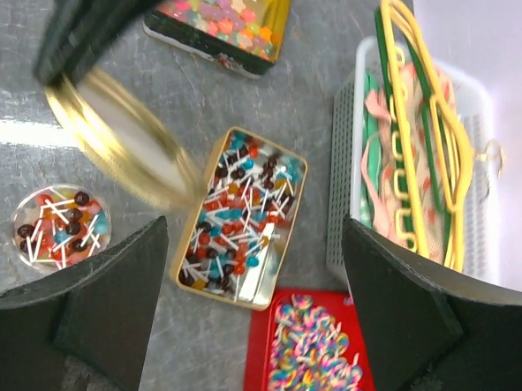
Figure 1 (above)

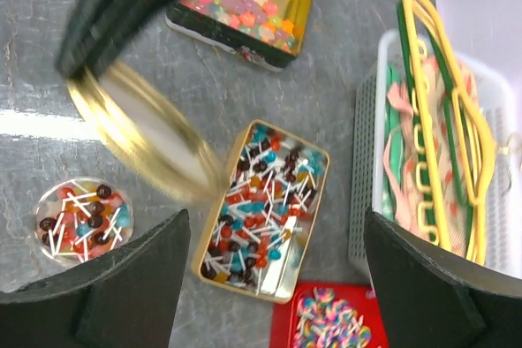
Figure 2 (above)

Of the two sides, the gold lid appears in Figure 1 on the left.
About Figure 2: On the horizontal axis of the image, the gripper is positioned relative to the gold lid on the right.
